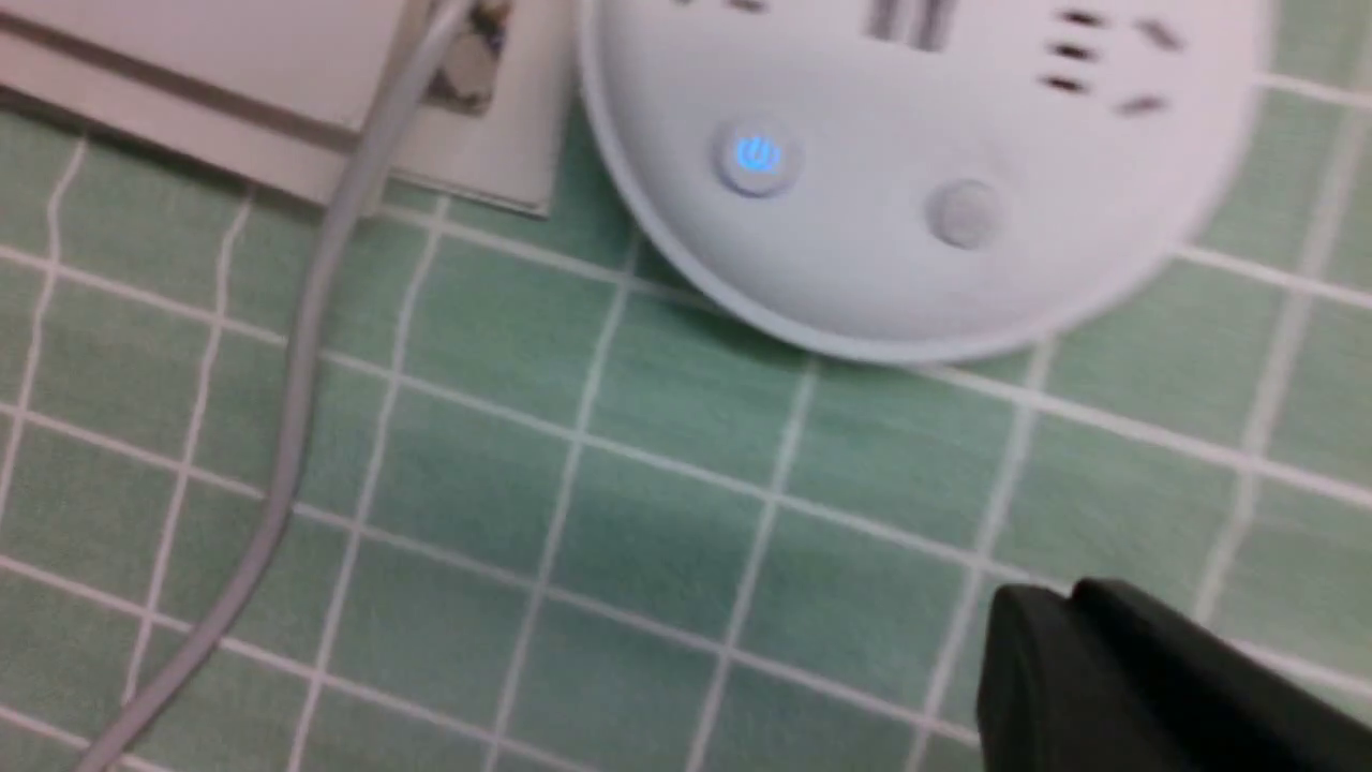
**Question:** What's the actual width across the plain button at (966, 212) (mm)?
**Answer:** Probably around 14 millimeters.

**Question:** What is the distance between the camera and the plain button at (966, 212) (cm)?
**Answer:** Close to 19.0 centimeters.

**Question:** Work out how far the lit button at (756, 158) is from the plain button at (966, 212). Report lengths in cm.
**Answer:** About 4.3 centimeters.

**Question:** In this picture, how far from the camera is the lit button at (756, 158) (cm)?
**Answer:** About 19.4 centimeters from the camera.

